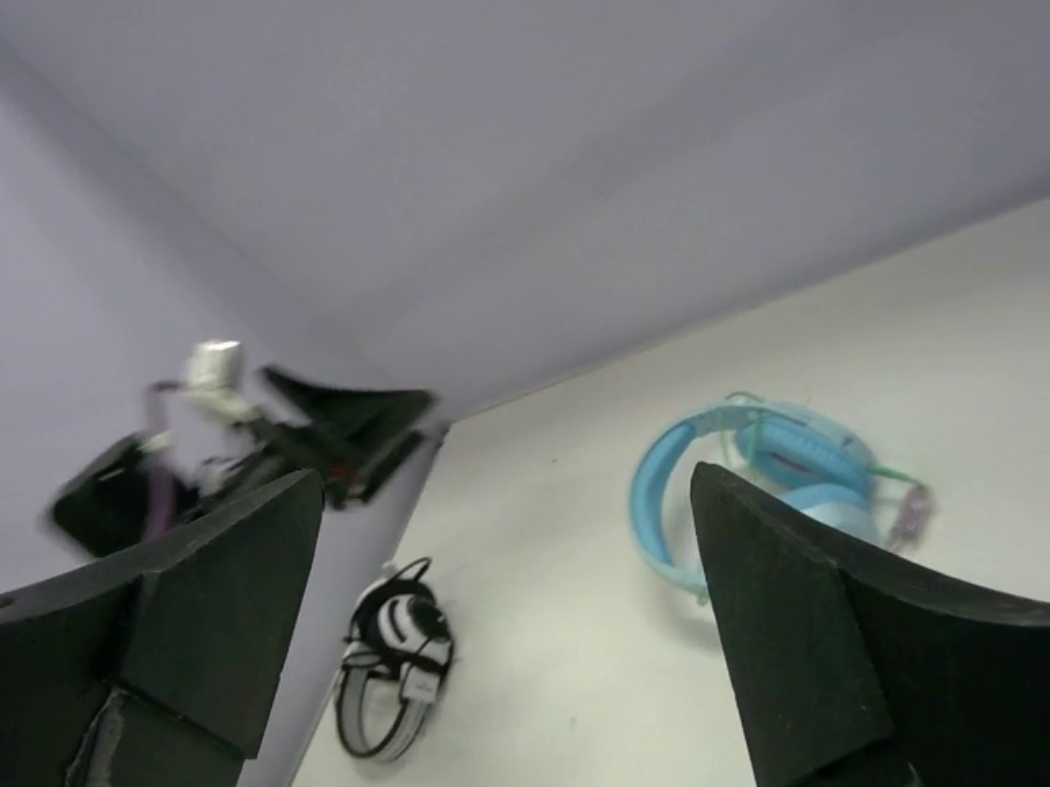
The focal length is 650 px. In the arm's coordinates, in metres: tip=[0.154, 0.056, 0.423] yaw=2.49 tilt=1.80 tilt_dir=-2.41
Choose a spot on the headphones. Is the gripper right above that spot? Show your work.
Headphones: at (796, 446)
Going straight down, the gripper lands: below the image
Error right in the image ≈ 0.033 m
Error up in the image ≈ 0.303 m
Image right, in the arm's axes = (cos(yaw), sin(yaw)) = (cos(2.49), sin(2.49)) = (-0.795, 0.606)
Image up, in the arm's axes = (-sin(yaw), cos(yaw)) = (-0.606, -0.795)
Move = error right × image right + error up × image up = 0.033 × (-0.795, 0.606) + 0.303 × (-0.606, -0.795) = (-0.210, -0.221) m
Goal = tip + move = (0.154, 0.056) + (-0.210, -0.221) = (-0.056, -0.165) m
Length of the move = √((-0.210)² + (-0.221)²) = 0.305 m
Lined up (within 0.02 m)? 0.305 ≥ 0.02, so no
